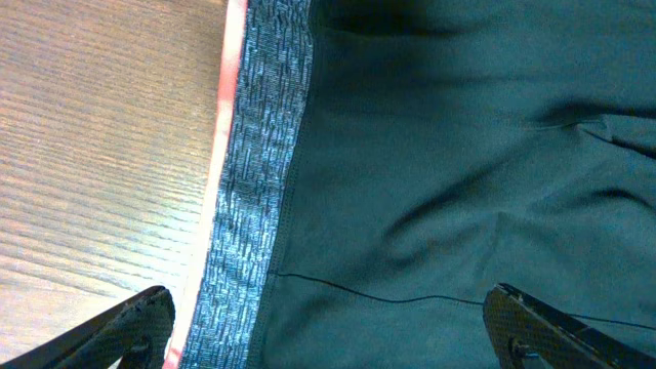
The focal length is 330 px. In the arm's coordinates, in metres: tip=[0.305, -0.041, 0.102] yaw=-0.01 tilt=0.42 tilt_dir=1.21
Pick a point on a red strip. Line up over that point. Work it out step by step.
Red strip: at (231, 71)
Going straight down, the gripper lands at: (301, 229)
Gap right in the picture ≈ -0.041 m
Gap up in the picture ≈ 0.093 m
Picture right, in the arm's axes = (cos(yaw), sin(yaw)) = (cos(-0.01), sin(-0.01)) = (1.000, -0.010)
Picture up, in the arm's axes = (-sin(yaw), cos(yaw)) = (0.010, 1.000)
Move = gap right × picture right + gap up × picture up = -0.041 × (1.000, -0.010) + 0.093 × (0.010, 1.000) = (-0.040, 0.093) m
Target = tip + move = (0.305, -0.041) + (-0.040, 0.093) = (0.265, 0.052) m
Length of the move = √((-0.040)² + 0.093²) = 0.101 m
Lined up to begin with (within 0.02 m)? 0.101 ≥ 0.02, so no
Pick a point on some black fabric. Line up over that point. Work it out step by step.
Black fabric: at (473, 175)
Going straight down, the gripper lands at: (301, 229)
Gap right in the picture ≈ 0.112 m
Gap up in the picture ≈ 0.034 m
Picture right, in the arm's axes = (cos(yaw), sin(yaw)) = (cos(-0.01), sin(-0.01)) = (1.000, -0.010)
Picture up, in the arm's axes = (-sin(yaw), cos(yaw)) = (0.010, 1.000)
Move = gap right × picture right + gap up × picture up = 0.112 × (1.000, -0.010) + 0.034 × (0.010, 1.000) = (0.112, 0.033) m
Target = tip + move = (0.305, -0.041) + (0.112, 0.033) = (0.417, -0.008) m
Length of the move = √(0.112² + 0.033²) = 0.117 m
Lined up to begin with (within 0.02 m)? 0.117 ≥ 0.02, so no
